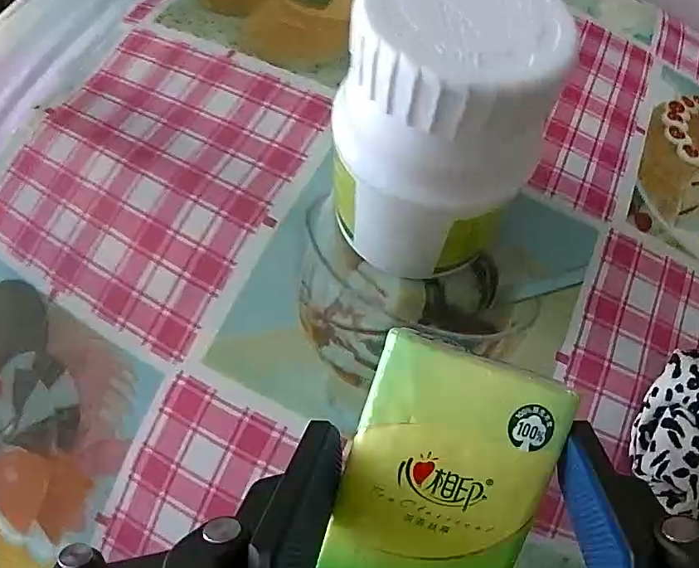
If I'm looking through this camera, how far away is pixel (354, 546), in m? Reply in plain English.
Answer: Pixel (354, 546) is at a depth of 0.106m.
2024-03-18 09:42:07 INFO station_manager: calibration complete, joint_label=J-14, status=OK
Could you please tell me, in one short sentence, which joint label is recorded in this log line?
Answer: The recorded joint label is J-14.
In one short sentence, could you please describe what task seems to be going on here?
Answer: The gripper seems to be picking up or placing a green packet on the table.
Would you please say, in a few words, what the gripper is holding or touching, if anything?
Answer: A green tissue packet
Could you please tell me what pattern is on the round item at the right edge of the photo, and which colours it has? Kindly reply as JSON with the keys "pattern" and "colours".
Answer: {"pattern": "animal-print spots", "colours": ["black", "white"]}
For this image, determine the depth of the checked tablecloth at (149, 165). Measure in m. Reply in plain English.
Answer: From the lens, the checked tablecloth at (149, 165) is about 0.195m away.
